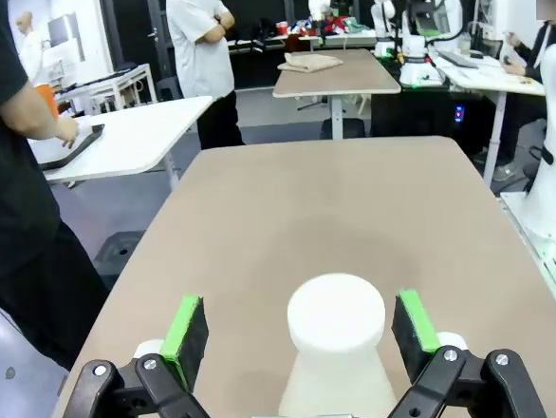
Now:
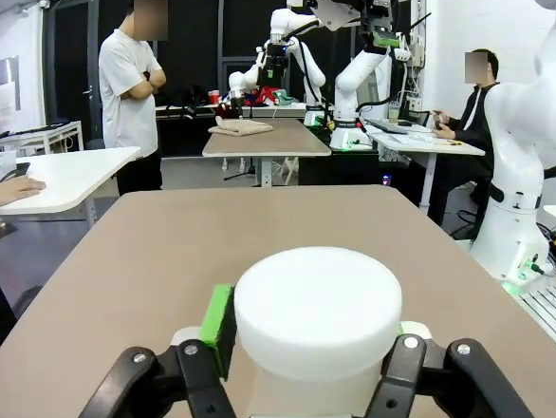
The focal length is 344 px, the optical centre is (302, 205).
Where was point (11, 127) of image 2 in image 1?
[78, 79]
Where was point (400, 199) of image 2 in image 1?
[456, 155]
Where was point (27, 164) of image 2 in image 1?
[102, 126]
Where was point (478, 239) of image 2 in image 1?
[531, 195]
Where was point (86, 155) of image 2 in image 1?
[160, 108]
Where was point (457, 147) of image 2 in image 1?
[527, 86]
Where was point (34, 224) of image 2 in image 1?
hidden
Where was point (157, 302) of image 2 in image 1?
[233, 261]
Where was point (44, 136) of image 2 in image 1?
[112, 84]
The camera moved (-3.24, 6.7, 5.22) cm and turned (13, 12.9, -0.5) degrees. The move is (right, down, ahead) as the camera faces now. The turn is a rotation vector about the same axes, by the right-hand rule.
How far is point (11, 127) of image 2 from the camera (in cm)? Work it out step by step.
In image 1: (78, 79)
Lens distortion: too large to triangulate
Depth by eye ≈ 373.9 cm
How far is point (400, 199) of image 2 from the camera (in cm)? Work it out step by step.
In image 1: (456, 155)
Lens distortion: too large to triangulate
Depth by eye ≈ 66.4 cm
